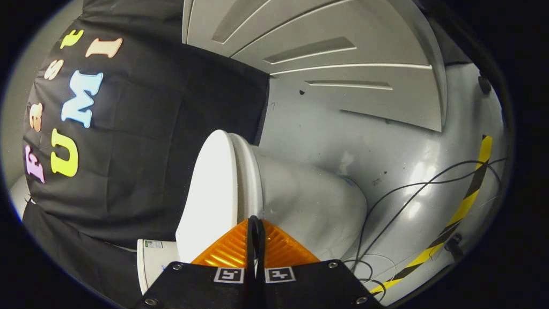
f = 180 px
**From this vantage point, how far off is the black cloth at (141,152)? [inches] Roughly is fine. Use a full sentence.**
Relative to the camera, the black cloth at (141,152) sits at a depth of 32 inches.

**Which is the more distant of point (236,64) and the floor at (334,145)? Use a full sentence.**
Of the two, point (236,64) and the floor at (334,145), the farther is point (236,64).

**From this vantage point, how far off is point (213,49)? [inches] Roughly is fine. Use a full sentence.**
Along the camera's viewing axis, point (213,49) is 12 inches out.

**I'm wondering how far the floor at (334,145) is from point (236,64). [inches] Roughly is fine. Use a full sentence.**
The Euclidean distance from point (236,64) to the floor at (334,145) measures 37 inches.

**Is point (368,34) at a shallower depth than point (121,83)?**
Yes.

**54 inches: is point (270,138) farther than that from the camera?**
No.

